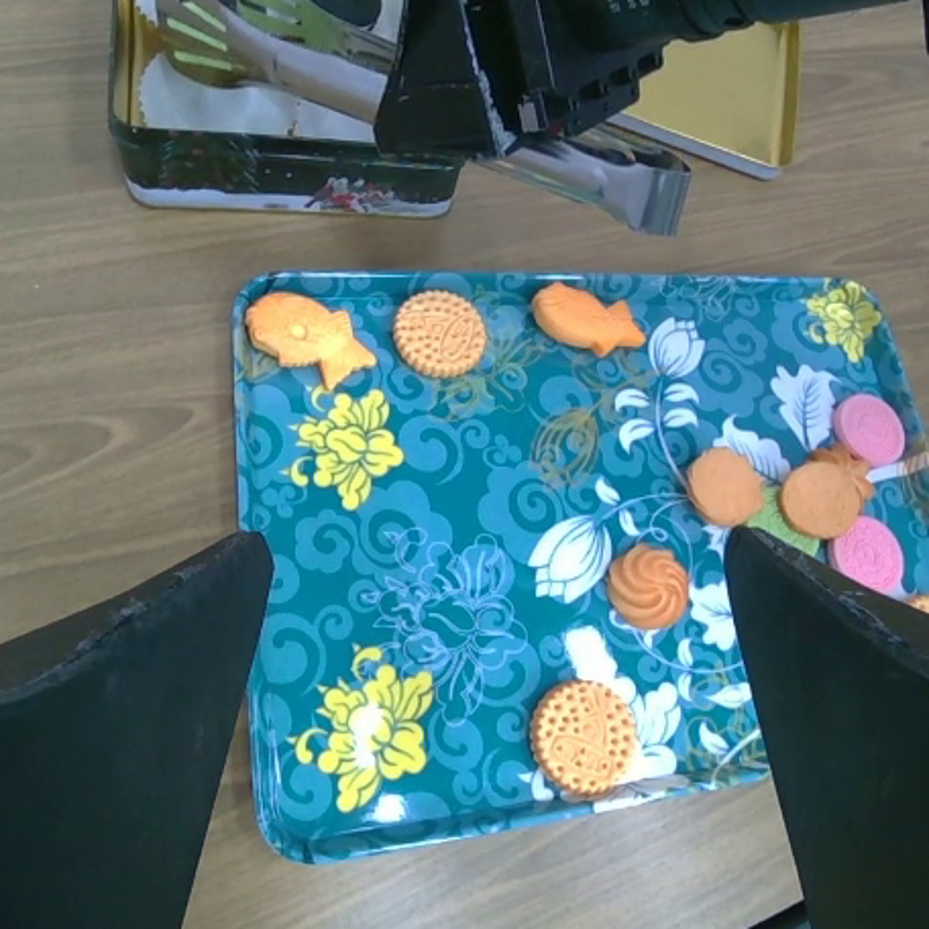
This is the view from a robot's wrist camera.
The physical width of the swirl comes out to 0.041m.
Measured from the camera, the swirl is 0.378m away.
